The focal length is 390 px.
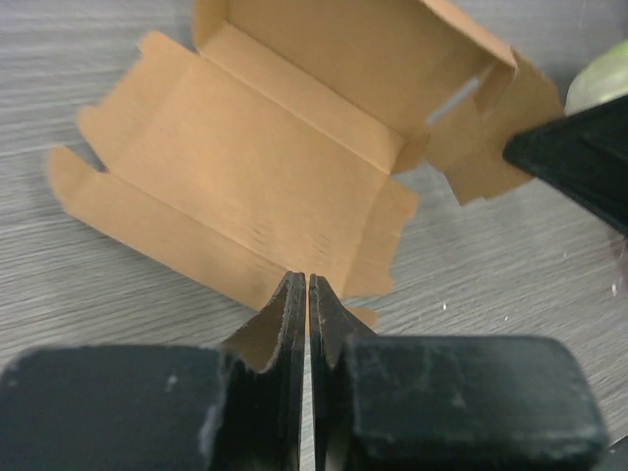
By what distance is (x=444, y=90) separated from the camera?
0.195 meters

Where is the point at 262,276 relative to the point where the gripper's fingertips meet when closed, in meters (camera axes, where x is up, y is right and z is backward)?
(-0.001, -0.023, -0.046)

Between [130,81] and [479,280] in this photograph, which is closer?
[130,81]

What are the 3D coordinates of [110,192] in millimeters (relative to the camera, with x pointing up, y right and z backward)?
(21, -96, -179)

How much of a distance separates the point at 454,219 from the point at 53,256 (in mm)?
227

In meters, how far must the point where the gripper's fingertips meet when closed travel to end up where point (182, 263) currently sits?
0.069

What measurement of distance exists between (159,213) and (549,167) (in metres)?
0.183

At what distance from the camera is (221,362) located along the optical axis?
35 millimetres

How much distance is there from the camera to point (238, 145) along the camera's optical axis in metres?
0.205

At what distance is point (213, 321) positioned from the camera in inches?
7.57

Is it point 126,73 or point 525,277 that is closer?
point 126,73

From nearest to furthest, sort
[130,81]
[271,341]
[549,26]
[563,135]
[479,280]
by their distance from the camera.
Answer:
1. [271,341]
2. [563,135]
3. [130,81]
4. [479,280]
5. [549,26]

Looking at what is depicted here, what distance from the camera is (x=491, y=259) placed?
0.258 metres

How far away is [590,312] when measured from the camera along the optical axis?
0.918 feet

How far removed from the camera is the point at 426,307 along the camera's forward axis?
235 millimetres

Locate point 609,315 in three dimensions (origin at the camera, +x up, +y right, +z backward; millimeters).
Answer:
(-59, 222, -286)

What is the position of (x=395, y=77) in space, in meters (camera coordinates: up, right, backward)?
(0.084, 0.042, -0.200)

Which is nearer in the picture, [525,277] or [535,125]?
[535,125]

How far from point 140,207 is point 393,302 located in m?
0.147

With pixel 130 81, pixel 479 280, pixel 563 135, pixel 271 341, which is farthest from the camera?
pixel 479 280

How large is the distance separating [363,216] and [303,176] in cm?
4.1

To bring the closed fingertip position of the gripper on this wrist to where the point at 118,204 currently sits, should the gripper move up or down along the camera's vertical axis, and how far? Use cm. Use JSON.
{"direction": "up", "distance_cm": 3.4}

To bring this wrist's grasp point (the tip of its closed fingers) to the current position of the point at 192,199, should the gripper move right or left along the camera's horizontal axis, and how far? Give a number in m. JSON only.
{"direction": "left", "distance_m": 0.057}

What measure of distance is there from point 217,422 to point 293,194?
0.593ft

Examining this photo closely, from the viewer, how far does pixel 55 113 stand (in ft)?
0.606

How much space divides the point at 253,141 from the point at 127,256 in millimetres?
87

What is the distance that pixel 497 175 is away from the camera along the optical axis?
0.200 m
